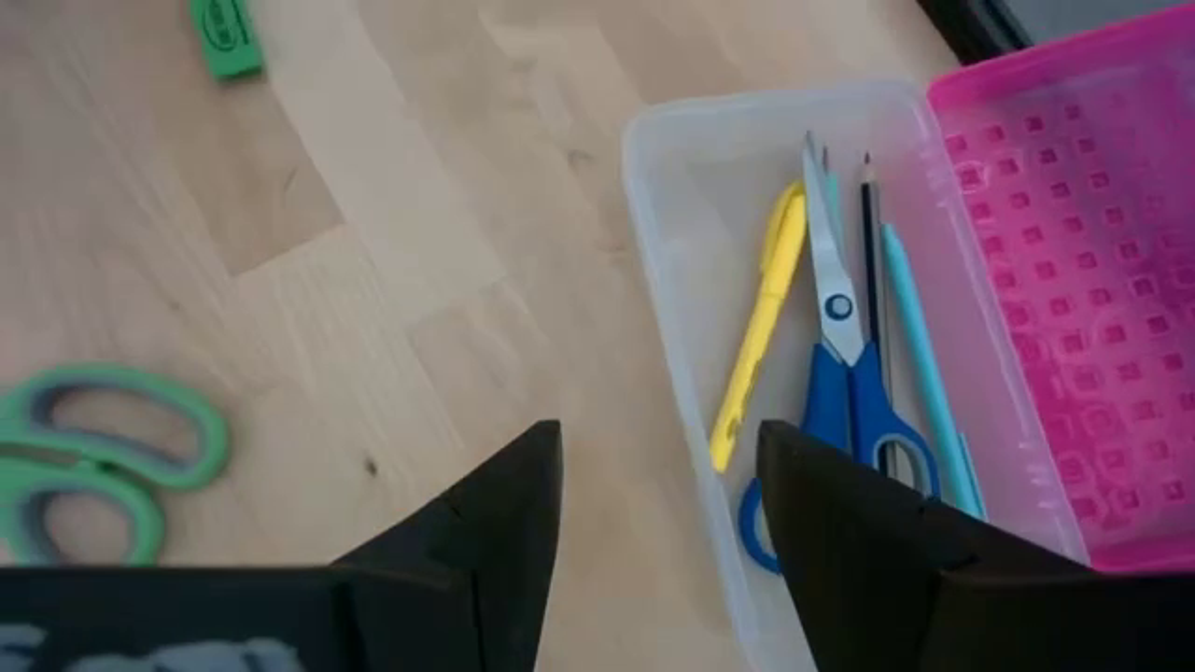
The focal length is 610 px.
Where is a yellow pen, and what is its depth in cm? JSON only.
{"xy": [759, 346], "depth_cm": 24.1}
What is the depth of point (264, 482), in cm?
21.9
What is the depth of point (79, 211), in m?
0.230
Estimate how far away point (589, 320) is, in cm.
24.7
